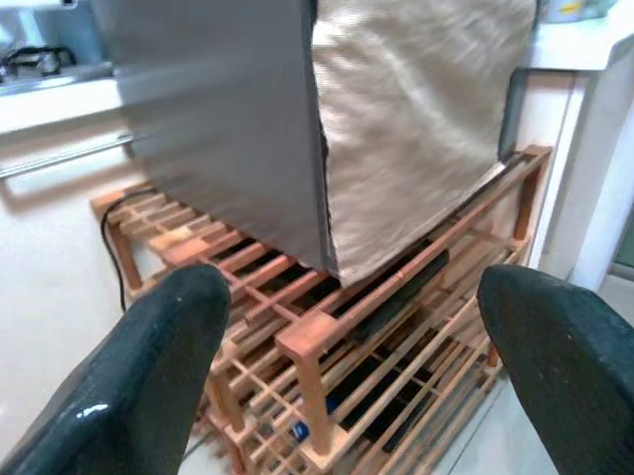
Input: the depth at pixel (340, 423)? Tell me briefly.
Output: It's about 50.2 centimeters away.
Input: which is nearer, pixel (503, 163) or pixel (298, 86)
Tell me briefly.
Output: Pixel (298, 86).
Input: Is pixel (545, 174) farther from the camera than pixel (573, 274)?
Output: No
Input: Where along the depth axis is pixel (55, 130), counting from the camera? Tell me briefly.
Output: I'd estimate 57.7 centimeters.
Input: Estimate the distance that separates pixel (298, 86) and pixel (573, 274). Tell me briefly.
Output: About 124.9 centimeters.
